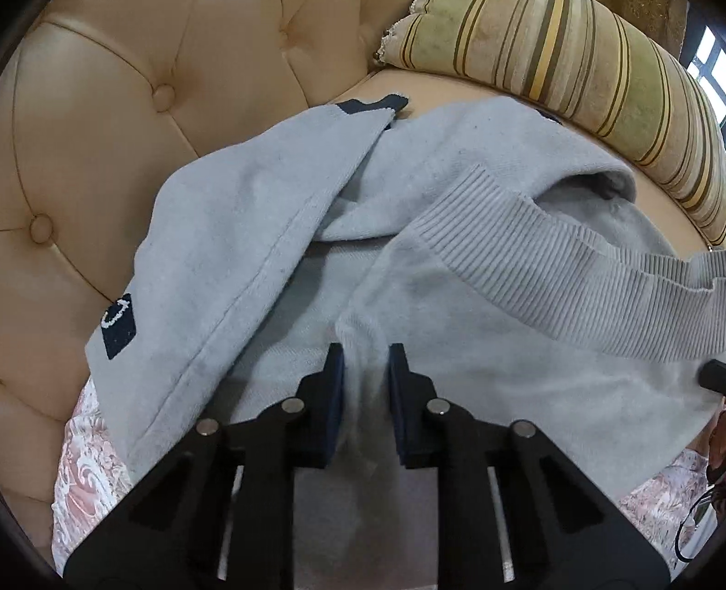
Quick one: depth of the light grey sweater at pixel [455, 225]? Measure in cm. A rough figure will do. Don't guess: give "skip" if it isn't shown.
13
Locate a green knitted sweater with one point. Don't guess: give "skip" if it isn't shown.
skip
